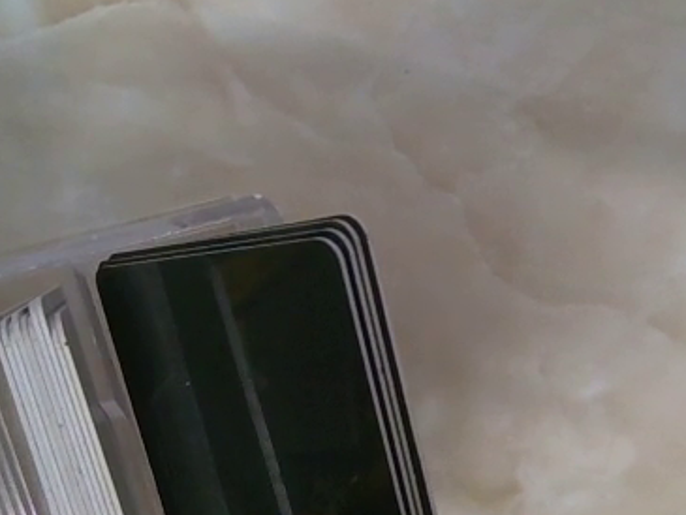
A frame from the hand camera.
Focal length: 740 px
<question>Estimate the distance that separates the point at (x=585, y=12) and the point at (x=132, y=243). [centimeters]</question>
<answer>10.9 centimeters</answer>
<question>How far is the point at (x=132, y=243) from where the picture was taken (centimeters)?</question>
<answer>16.8 centimeters</answer>
<question>Looking at this photo, what's the depth of the point at (x=121, y=220) (centimeters)?</question>
<answer>16.8 centimeters</answer>
<question>Nearer to camera: the point at (x=207, y=260), or the point at (x=585, y=12)?</question>
<answer>the point at (x=207, y=260)</answer>
<question>Is the point at (x=592, y=181) out past 10 centimeters from the camera?</question>
<answer>yes</answer>
<question>Need the farther of the point at (x=681, y=359) and the point at (x=327, y=348) from the camera.</question>
<answer>the point at (x=681, y=359)</answer>
<question>how far the point at (x=121, y=220) from the point at (x=207, y=260)
[centimeters]</question>
<answer>7.6 centimeters</answer>
<question>If you measured straight from the point at (x=327, y=348) to the point at (x=681, y=359) with a ruler, what would you get (centimeters)?</question>
<answer>9.8 centimeters</answer>
